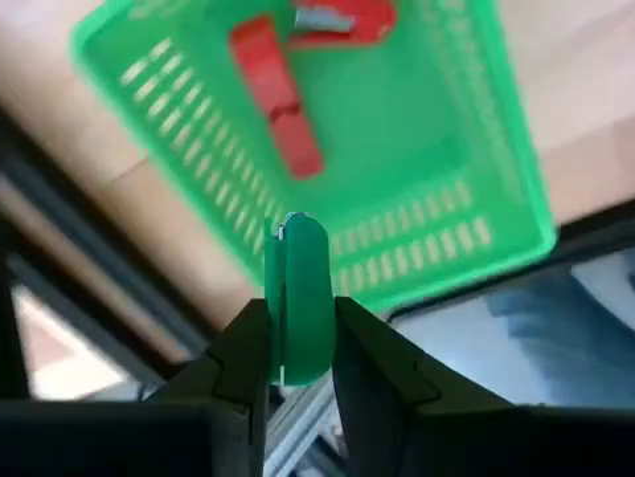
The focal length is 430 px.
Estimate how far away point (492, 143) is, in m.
0.168
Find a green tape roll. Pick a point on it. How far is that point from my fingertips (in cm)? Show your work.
Where the fingertips would meet: pixel (297, 317), depth ≈ 11.0 cm
Green tape roll: pixel (296, 298), depth ≈ 8.9 cm
Forward = object depth - fingertip depth = 8.9 - 11.0 = -2.1 cm
Right of the fingertips ≈ -0.2 cm
Down from the fingertips ≈ -0.7 cm
Distance = sqrt(forward^2 + right^2 + down^2) = sqrt((-2.1)^2 + (-0.2)^2 + (-0.7)^2) = 2.2 cm
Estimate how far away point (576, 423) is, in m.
0.035
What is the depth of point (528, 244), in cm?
17.1
